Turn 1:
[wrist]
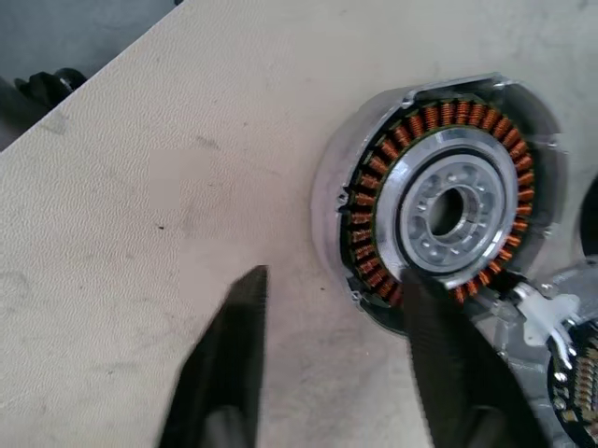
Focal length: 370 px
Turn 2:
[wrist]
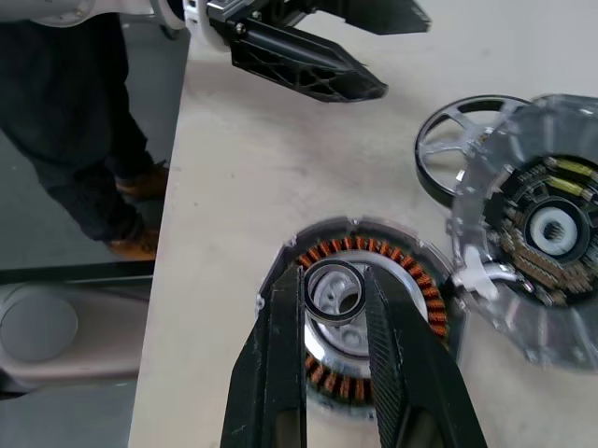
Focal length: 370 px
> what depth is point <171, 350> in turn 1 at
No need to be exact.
approx. 13 cm
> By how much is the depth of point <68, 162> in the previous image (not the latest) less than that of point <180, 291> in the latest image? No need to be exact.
8 cm
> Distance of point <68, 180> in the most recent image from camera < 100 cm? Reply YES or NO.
YES
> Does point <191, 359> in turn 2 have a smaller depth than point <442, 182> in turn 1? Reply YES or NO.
NO
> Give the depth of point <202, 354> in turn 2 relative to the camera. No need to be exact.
approx. 17 cm
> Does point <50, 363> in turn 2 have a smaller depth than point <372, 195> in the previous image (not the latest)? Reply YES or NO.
NO
